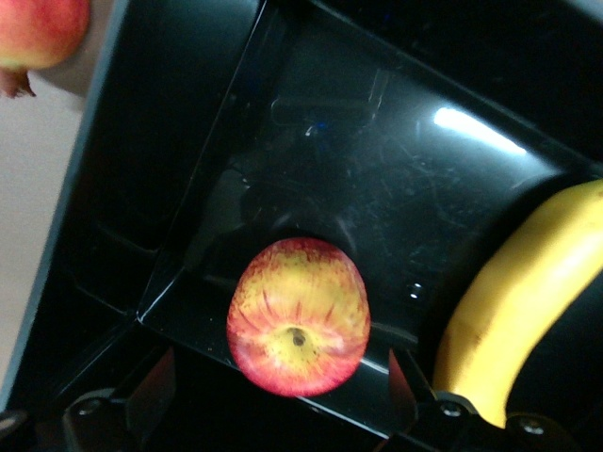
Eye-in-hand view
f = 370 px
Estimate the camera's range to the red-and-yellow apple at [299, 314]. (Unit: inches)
The red-and-yellow apple at [299, 314] sits about 6.1 in away.
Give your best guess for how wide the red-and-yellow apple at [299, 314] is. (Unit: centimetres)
It's about 6.5 cm across.
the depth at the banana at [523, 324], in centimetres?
18.3 cm.
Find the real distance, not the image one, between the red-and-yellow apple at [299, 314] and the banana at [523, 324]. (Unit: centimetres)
Roughly 11.6 cm.
